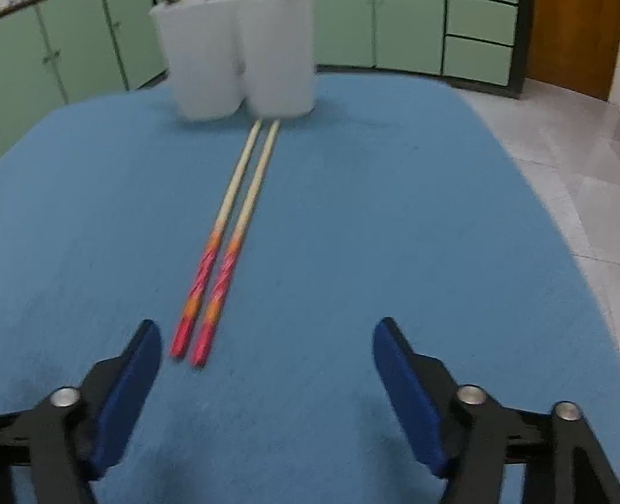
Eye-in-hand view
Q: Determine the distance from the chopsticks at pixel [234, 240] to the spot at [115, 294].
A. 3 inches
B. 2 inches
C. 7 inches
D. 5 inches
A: A
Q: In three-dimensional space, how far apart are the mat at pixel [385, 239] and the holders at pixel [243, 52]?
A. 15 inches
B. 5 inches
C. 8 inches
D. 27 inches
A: C
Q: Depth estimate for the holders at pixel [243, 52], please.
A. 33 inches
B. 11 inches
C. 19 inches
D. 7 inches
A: B
